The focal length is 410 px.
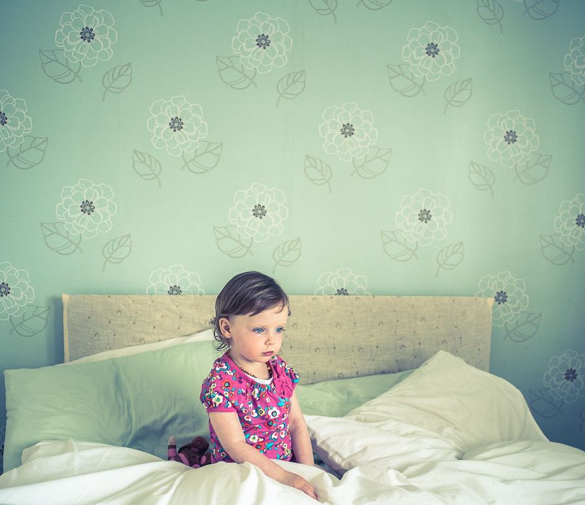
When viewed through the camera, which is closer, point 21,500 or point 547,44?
point 21,500

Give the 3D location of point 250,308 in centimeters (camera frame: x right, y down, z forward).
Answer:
(-11, 14, 102)

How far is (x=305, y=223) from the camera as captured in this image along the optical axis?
1707 millimetres

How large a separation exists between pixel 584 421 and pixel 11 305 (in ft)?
8.17

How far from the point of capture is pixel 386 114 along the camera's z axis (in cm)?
174

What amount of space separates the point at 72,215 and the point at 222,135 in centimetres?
67

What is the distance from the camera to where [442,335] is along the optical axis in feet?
5.60

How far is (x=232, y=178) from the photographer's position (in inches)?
65.5

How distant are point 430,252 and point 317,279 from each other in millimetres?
508

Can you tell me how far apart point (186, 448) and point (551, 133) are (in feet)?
6.26

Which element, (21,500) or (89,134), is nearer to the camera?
(21,500)

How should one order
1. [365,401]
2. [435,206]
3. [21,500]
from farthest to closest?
[435,206]
[365,401]
[21,500]

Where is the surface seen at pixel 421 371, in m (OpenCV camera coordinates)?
(0.46, 0.42, 1.45)

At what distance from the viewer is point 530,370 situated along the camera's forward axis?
1834 mm

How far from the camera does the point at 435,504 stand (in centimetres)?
79

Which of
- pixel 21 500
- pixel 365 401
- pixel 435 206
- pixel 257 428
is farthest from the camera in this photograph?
pixel 435 206

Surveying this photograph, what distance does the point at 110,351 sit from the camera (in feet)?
4.93

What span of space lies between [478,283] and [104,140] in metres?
1.68

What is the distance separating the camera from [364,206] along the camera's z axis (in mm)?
1740

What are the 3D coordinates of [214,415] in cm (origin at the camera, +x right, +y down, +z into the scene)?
(-19, 40, 100)

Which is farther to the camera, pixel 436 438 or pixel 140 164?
pixel 140 164

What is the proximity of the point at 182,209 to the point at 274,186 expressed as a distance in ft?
1.26

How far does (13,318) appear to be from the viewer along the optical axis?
5.22 ft
